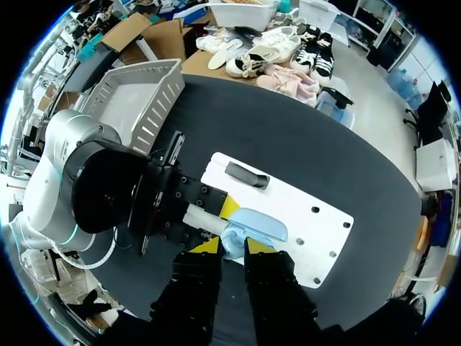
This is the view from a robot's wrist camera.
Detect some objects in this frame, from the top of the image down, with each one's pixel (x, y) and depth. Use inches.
- white shoe: [248, 65]; 19.4 in
- pink shoe: [310, 85]; 17.9 in
- pink shoe: [291, 86]; 17.3 in
- gray plastic basket: [136, 99]; 12.5 in
- dark gray handle: [261, 182]; 8.7 in
- white board: [318, 231]; 8.9 in

